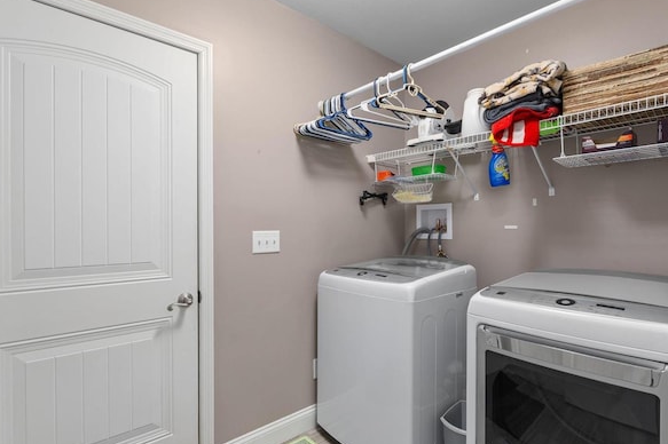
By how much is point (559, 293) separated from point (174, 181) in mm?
1630

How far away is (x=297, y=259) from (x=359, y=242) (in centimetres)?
50

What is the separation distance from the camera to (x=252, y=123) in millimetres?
1838

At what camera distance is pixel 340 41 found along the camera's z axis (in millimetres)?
2248

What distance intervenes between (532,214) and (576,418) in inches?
45.5

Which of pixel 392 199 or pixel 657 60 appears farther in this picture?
pixel 392 199

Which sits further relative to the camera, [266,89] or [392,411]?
[266,89]

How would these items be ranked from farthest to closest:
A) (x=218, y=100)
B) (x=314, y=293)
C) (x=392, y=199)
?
(x=392, y=199)
(x=314, y=293)
(x=218, y=100)

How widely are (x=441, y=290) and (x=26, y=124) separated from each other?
71.0 inches

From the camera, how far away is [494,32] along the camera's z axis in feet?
4.03

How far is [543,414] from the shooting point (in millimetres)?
1138

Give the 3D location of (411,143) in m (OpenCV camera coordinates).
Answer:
(0.46, -0.46, 2.02)

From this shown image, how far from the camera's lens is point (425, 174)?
2035mm

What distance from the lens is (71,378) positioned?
1341 millimetres

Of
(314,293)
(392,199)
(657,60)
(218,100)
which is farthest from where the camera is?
(392,199)

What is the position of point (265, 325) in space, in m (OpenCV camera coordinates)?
(-0.37, 0.57, 1.88)

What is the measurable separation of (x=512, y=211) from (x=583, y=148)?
0.61m

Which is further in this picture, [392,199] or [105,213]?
[392,199]

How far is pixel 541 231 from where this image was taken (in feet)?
6.27

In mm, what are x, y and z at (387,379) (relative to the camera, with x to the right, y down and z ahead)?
(249, 728, 1582)

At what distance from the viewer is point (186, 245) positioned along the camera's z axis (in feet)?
5.29

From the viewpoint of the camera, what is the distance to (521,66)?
1.99 metres

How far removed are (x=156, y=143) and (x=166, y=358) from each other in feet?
3.16
